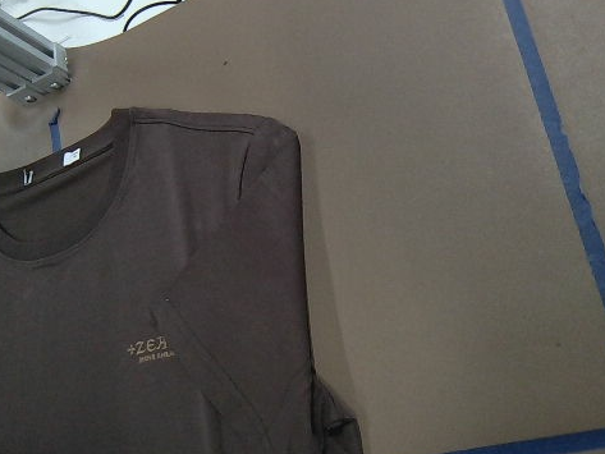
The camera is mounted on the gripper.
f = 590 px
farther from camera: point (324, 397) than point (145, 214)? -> no
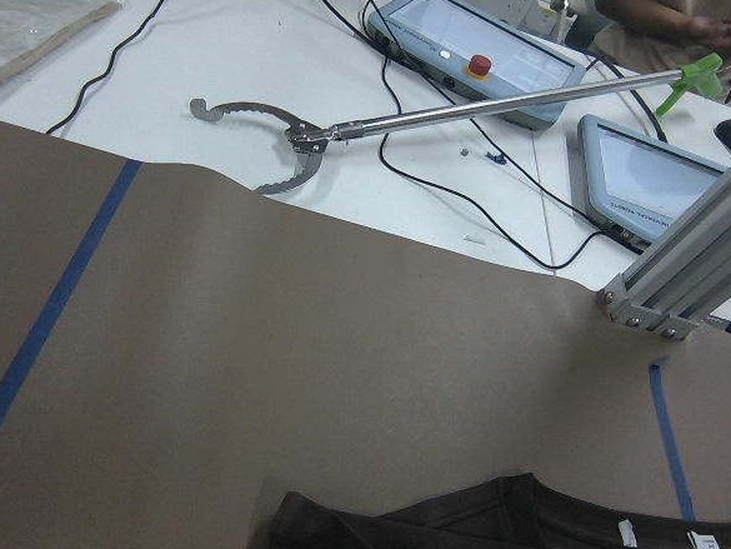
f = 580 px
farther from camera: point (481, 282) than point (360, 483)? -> yes
